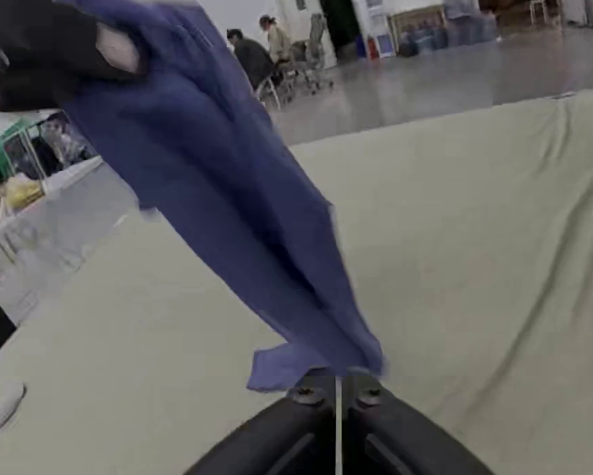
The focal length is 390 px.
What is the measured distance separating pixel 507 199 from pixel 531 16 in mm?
7522

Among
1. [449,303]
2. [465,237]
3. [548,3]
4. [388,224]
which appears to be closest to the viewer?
[449,303]

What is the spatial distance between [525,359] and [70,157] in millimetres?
7518

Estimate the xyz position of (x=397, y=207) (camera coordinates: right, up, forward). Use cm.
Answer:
(23.7, 6.8, 88.7)

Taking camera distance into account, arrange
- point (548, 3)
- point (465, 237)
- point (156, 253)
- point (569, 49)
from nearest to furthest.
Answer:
point (465, 237), point (156, 253), point (569, 49), point (548, 3)

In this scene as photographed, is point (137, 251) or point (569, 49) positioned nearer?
point (137, 251)

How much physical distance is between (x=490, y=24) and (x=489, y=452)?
633.8 centimetres

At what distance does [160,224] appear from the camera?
132.4 cm

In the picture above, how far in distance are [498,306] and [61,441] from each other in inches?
31.35

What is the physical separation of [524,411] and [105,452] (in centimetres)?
62.4

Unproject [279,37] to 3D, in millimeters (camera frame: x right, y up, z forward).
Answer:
(-300, 2976, 5313)

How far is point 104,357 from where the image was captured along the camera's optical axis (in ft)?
2.529

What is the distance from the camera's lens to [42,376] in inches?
30.37

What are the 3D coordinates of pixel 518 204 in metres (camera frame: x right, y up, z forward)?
(0.459, 0.062, 0.716)

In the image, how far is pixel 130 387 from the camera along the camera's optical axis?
26.17 inches

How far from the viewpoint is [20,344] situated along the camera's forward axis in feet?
3.054

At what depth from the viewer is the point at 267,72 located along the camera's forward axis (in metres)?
4.684

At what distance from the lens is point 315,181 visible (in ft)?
3.901

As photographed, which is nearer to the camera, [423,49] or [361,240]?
[361,240]

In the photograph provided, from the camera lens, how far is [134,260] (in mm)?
1135

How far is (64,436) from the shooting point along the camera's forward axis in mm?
594

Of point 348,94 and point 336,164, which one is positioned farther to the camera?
point 348,94

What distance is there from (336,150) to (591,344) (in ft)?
3.551
